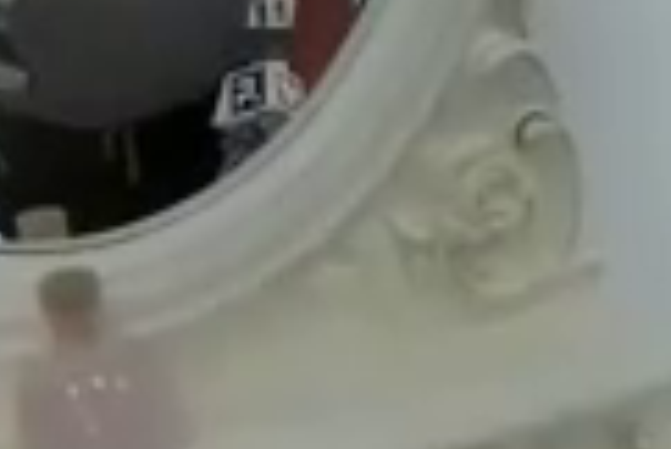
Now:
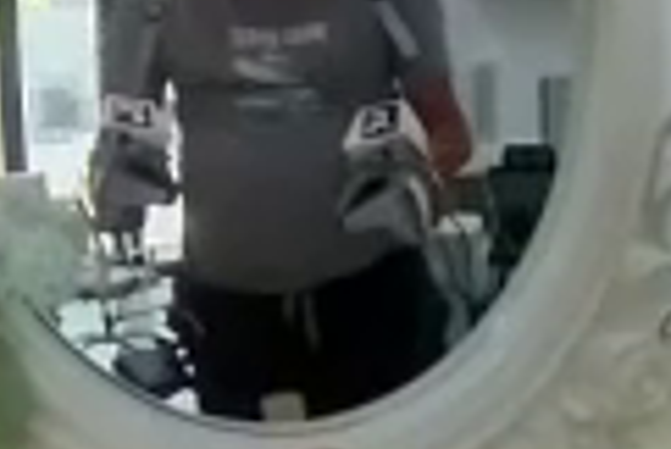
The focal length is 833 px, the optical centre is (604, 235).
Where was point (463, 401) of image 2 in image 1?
[262, 211]
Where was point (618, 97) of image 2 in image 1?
out of view
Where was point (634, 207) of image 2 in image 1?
out of view
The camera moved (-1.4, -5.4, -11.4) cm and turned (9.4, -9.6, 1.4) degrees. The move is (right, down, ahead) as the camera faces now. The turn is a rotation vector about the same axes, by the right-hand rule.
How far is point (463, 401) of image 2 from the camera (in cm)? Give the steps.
In image 1: (262, 211)
Lens distortion: too large to triangulate
Depth by eye ≈ 60.3 cm
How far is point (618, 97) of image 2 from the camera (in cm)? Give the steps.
In image 1: out of view, so can't triangulate
Depth by eye ≈ 63.0 cm
